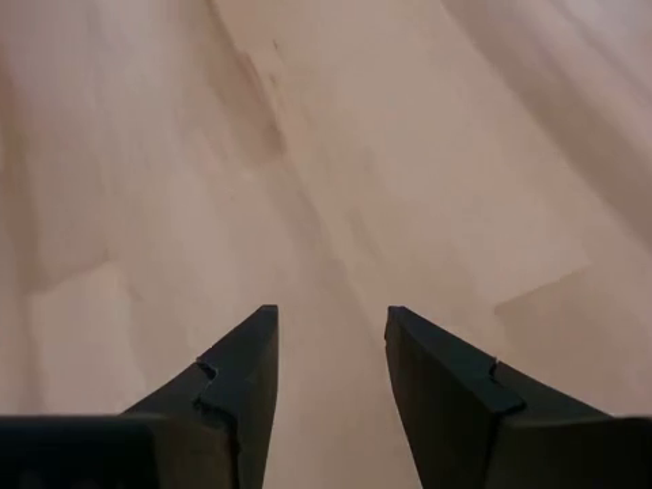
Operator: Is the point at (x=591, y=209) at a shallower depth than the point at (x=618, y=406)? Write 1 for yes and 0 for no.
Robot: 0
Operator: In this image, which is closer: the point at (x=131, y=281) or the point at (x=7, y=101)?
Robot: The point at (x=131, y=281).
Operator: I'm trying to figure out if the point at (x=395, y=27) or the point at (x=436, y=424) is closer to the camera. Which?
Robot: The point at (x=436, y=424).
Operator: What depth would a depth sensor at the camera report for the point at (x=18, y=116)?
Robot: Approx. 9.1 inches.
